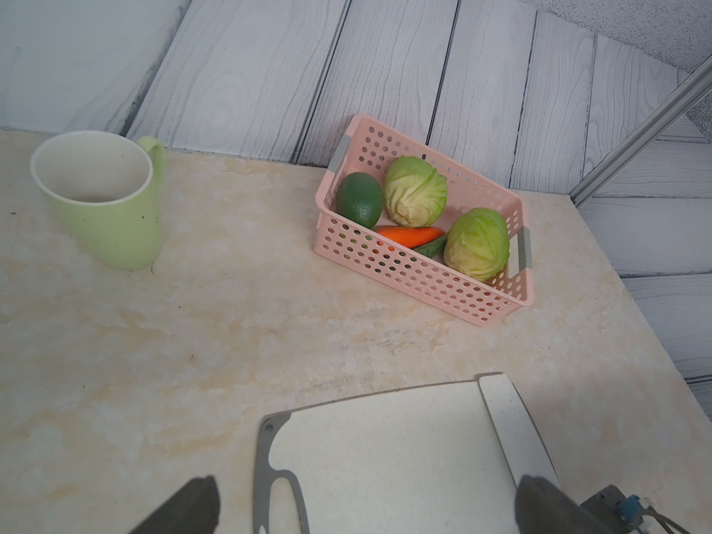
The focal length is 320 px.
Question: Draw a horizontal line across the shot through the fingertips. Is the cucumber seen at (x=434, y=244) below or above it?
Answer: above

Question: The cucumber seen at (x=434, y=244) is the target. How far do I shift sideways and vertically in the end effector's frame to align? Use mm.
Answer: right: 116, down: 57

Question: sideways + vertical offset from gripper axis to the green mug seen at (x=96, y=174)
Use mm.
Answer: left: 235, up: 52

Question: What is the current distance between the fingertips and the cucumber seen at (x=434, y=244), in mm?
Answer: 413

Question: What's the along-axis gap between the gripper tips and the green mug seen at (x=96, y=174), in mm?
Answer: 244

